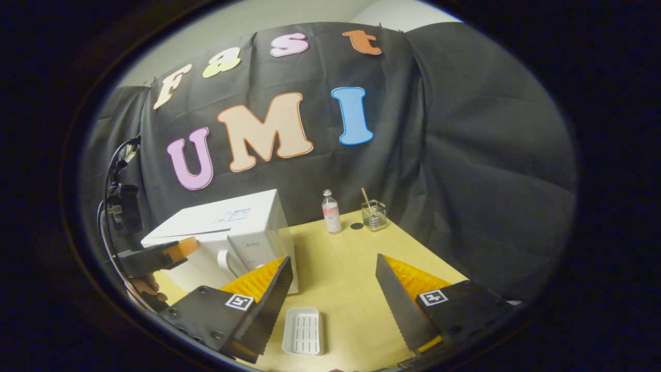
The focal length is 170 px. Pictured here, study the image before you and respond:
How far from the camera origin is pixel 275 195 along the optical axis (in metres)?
0.49

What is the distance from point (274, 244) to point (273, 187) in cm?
42.6

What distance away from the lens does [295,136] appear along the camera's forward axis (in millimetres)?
627

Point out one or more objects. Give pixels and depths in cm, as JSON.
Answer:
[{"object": "table", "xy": [341, 268], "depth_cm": 44.7}]

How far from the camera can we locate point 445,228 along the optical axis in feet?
2.61

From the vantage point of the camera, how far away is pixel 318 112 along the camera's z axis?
0.61m

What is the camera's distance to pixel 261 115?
564 millimetres

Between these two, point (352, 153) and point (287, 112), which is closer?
point (287, 112)

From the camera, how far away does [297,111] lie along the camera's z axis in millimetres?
591

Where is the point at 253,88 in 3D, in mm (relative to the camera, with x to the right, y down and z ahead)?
(-330, -495, 514)

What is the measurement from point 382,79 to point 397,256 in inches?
33.96

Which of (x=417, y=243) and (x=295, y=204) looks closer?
(x=417, y=243)

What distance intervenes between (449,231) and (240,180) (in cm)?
114.3

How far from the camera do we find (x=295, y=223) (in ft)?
2.49

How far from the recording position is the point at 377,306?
11.29 inches

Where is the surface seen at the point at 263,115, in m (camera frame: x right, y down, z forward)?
(-0.271, -0.345, 0.565)

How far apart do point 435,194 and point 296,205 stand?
74.4 centimetres
